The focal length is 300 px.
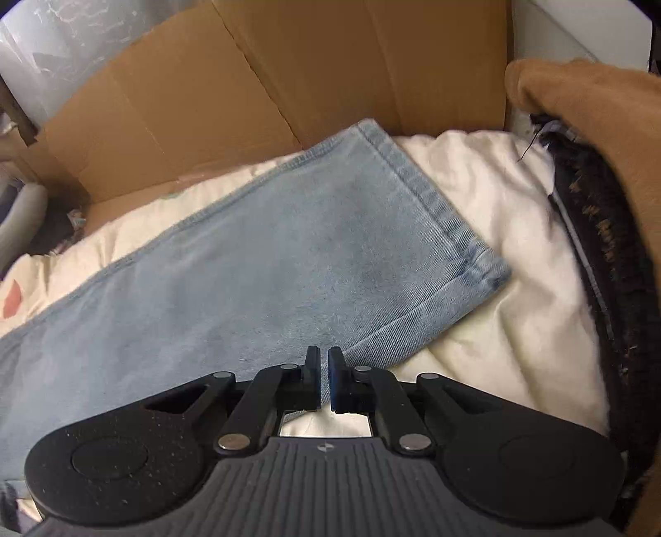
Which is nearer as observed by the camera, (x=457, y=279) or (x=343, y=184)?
(x=457, y=279)

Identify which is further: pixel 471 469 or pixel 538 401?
pixel 538 401

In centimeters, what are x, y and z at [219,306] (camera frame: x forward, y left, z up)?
(22.0, 8.1, -1.8)

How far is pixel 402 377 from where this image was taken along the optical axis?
0.519 ft

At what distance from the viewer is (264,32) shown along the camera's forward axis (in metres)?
0.18

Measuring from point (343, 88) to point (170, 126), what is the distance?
0.23 m

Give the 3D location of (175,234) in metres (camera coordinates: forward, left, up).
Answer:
(0.286, 0.155, 0.049)

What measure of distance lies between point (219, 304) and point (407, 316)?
5.38 inches

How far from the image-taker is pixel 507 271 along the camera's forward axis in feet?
0.51

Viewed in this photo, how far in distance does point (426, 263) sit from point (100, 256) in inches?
15.08

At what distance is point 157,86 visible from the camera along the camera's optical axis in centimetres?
26.2

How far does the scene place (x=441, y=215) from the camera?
19.3 cm

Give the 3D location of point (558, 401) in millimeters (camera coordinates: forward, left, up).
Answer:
(119, -123, -64)

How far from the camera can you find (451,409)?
65 mm

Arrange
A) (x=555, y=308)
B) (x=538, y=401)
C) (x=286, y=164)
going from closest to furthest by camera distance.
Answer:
(x=538, y=401) < (x=555, y=308) < (x=286, y=164)

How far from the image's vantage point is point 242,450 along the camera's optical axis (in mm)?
52

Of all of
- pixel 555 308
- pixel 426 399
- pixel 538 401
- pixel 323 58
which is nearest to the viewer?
pixel 426 399

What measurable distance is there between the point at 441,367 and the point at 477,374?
0.066ft

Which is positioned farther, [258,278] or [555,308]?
[258,278]

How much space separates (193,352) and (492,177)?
253 mm

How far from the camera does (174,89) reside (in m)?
0.26

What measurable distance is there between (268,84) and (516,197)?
0.770 feet

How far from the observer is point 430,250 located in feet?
0.61
